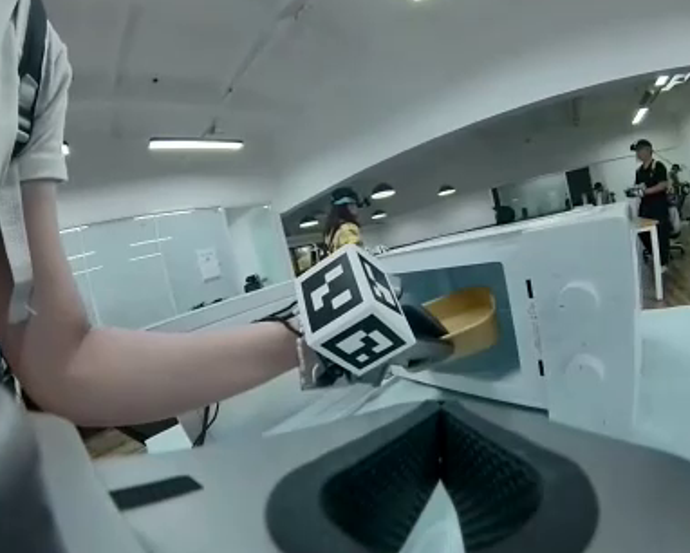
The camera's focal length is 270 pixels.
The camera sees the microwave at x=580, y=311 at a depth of 0.6 feet.
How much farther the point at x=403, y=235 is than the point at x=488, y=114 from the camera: 9.9 feet.
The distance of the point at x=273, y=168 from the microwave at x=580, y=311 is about 18.5 feet.
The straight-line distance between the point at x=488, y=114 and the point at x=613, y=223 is 9.4 feet.
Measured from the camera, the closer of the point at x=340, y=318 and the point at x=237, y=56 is the point at x=340, y=318.
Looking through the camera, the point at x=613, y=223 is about 0.5 feet away.
